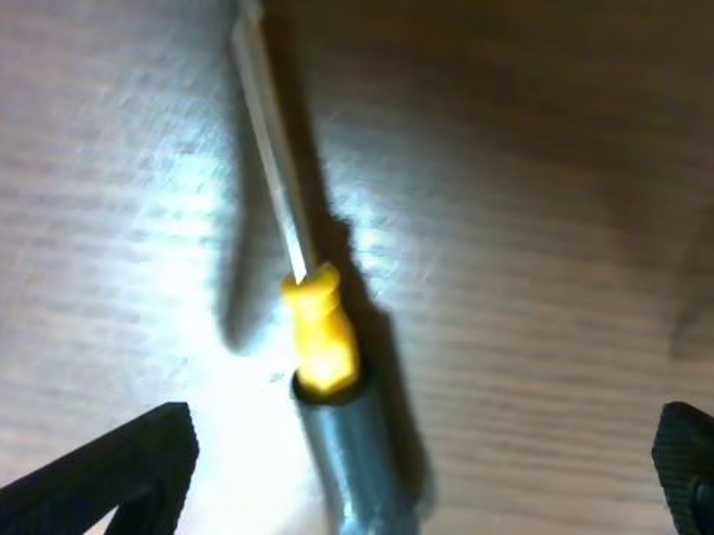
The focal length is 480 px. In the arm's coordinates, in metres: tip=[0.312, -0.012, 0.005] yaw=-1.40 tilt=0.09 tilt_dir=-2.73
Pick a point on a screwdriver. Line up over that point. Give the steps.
Screwdriver: pixel (333, 381)
Where the gripper would land: (419, 375)
Offset right in the image ≈ -0.017 m
Offset up in the image ≈ 0.011 m
Image right, in the arm's axes = (cos(yaw), sin(yaw)) = (cos(-1.40), sin(-1.40)) = (0.170, -0.985)
Image up, in the arm's axes = (-sin(yaw), cos(yaw)) = (0.985, 0.170)
Move = offset right × image right + offset up × image up = -0.017 × (0.170, -0.985) + 0.011 × (0.985, 0.170) = (0.008, 0.019) m
Goal = tip + move = (0.312, -0.012) + (0.008, 0.019) = (0.320, 0.007) m
Length of the move = √(0.008² + 0.019²) = 0.021 m
Already lined up (within 0.02 m)? 0.021 ≥ 0.02, so no
